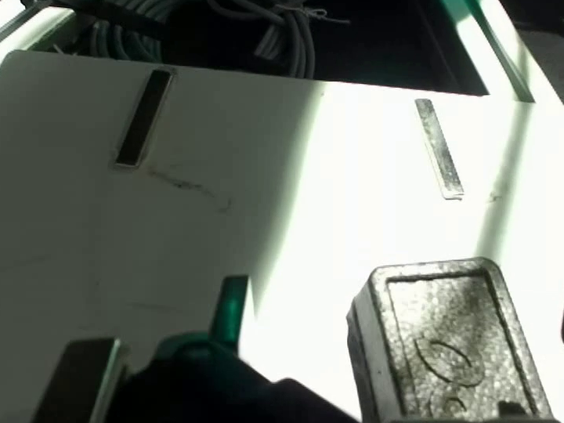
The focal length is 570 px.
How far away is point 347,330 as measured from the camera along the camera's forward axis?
0.220 metres

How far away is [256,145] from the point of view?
10.68 inches

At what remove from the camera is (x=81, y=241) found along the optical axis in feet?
0.780

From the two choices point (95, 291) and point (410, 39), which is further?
point (410, 39)

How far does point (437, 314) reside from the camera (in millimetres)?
184

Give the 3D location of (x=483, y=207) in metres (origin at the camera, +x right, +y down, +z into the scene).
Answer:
(0.091, -0.002, 0.256)

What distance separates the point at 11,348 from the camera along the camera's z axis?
21.1 centimetres

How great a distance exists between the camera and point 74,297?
22.4 cm

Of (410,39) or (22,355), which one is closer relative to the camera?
(22,355)

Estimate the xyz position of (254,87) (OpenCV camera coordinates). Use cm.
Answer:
(-1.3, -6.2, 29.1)

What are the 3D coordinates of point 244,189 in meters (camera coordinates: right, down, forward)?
(-0.016, -0.009, 0.257)

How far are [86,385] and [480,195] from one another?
0.207 metres

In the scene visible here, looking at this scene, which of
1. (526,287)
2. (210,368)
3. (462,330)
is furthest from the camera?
(526,287)

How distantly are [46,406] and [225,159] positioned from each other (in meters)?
0.179

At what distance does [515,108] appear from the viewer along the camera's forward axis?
0.292m

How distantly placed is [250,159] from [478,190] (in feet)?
0.348

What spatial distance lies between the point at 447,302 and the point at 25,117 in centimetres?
20.6

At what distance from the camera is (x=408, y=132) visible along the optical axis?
0.280 m

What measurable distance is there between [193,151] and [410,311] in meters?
0.131

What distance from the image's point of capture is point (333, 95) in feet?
0.955

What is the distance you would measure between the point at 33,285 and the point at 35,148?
6.9cm

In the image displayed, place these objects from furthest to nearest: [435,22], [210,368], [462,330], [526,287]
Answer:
[435,22], [526,287], [462,330], [210,368]

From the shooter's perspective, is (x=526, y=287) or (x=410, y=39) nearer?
(x=526, y=287)
